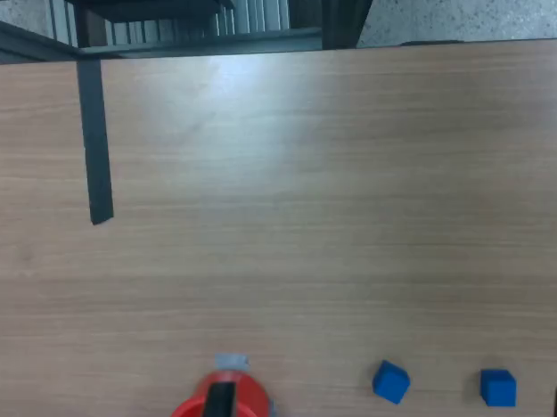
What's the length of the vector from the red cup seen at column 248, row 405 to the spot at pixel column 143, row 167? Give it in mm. 242 millimetres
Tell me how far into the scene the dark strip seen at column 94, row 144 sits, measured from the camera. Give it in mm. 529 millimetres
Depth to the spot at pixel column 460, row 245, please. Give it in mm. 512 millimetres
